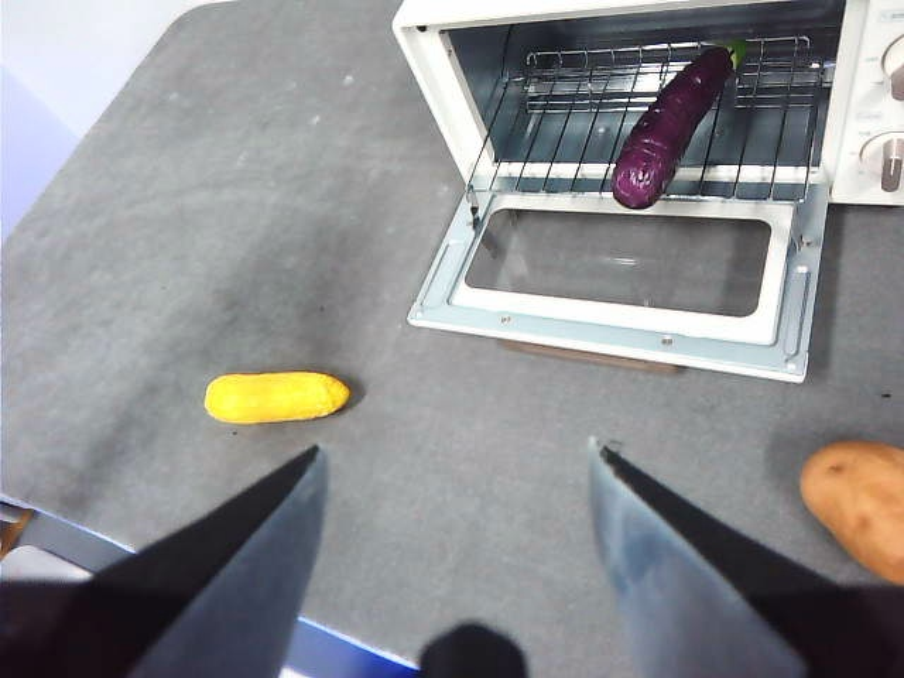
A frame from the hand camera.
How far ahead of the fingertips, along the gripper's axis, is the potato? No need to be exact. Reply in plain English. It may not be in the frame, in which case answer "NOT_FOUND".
19 cm in the pointing direction.
